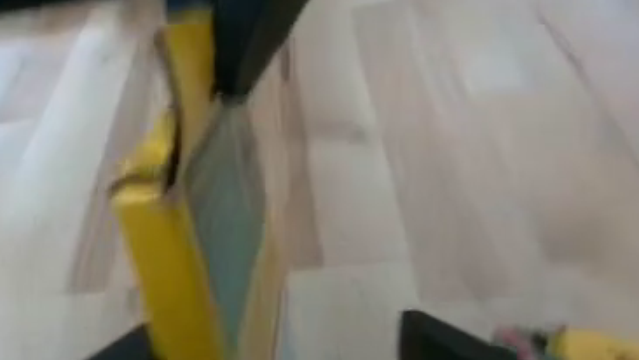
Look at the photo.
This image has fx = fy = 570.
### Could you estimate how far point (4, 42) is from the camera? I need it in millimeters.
Maybe 379 mm.

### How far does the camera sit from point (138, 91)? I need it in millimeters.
The camera is 308 mm from point (138, 91).

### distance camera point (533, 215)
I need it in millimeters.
215 mm or so.

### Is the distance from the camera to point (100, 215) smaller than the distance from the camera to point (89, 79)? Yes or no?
Yes

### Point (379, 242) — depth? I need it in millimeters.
Its depth is about 211 mm.

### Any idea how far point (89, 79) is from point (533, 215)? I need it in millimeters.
The distance is about 249 mm.

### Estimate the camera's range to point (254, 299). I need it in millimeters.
Looks like 102 mm.

